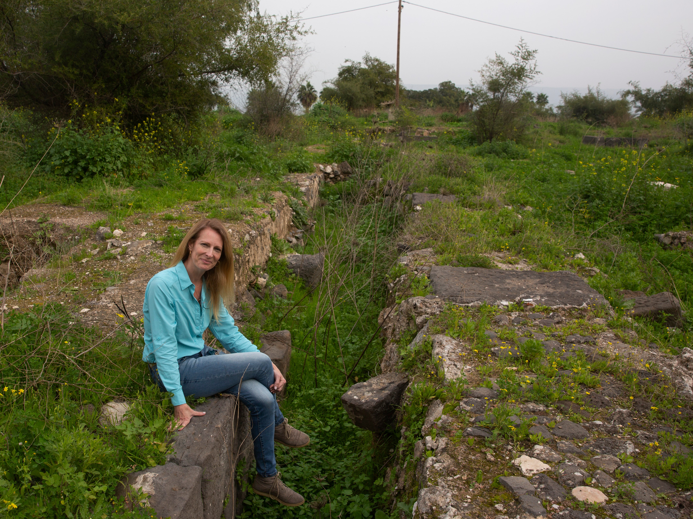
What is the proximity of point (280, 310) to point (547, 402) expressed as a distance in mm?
3758

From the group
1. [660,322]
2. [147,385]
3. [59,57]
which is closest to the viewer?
[147,385]

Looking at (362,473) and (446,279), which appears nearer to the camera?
(362,473)

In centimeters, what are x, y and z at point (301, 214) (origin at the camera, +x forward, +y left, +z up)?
(913, 93, 95)

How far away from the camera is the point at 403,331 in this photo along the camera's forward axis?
4.25 m

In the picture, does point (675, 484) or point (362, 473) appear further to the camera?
point (362, 473)

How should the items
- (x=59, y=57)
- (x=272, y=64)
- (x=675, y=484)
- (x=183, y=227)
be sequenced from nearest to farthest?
(x=675, y=484)
(x=183, y=227)
(x=59, y=57)
(x=272, y=64)

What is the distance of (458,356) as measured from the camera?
330 centimetres

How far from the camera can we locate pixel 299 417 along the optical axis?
3857mm

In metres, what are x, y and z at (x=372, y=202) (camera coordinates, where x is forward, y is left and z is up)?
(8.42, -0.51, 1.12)

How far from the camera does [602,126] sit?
20689 millimetres

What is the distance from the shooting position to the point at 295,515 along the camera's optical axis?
3063mm

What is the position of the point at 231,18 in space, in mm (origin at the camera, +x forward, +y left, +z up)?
(9181, 2394, 5068)

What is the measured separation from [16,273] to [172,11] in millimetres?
5255

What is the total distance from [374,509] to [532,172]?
32.2 feet

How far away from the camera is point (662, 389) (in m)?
2.86

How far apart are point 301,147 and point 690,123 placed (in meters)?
13.4

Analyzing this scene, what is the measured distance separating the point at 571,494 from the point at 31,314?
3823 millimetres

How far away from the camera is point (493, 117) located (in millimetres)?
14468

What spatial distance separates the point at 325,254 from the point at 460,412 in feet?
7.78

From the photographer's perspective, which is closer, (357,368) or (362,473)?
(362,473)

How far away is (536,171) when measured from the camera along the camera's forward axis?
426 inches

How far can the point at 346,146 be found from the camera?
12741 mm
